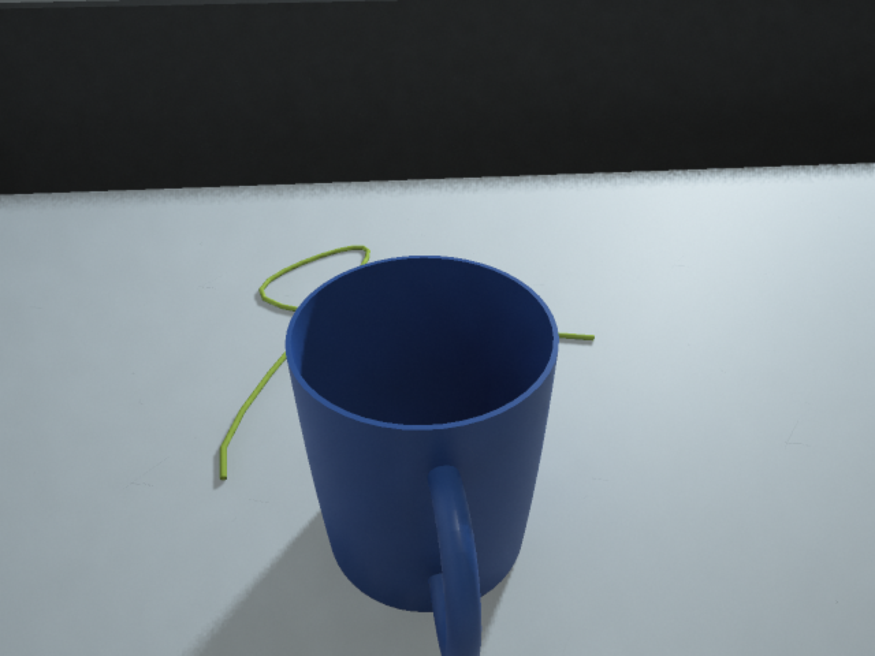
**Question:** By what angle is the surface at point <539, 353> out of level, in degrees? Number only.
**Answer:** 90

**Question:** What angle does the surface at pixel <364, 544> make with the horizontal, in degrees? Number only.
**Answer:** 88

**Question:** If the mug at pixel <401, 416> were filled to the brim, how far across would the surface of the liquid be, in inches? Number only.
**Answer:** 3.4

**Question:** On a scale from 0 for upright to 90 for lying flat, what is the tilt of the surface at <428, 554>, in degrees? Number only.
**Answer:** 2

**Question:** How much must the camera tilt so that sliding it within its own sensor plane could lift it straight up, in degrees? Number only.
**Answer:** 39

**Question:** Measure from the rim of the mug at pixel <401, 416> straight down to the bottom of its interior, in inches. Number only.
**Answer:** 4.0

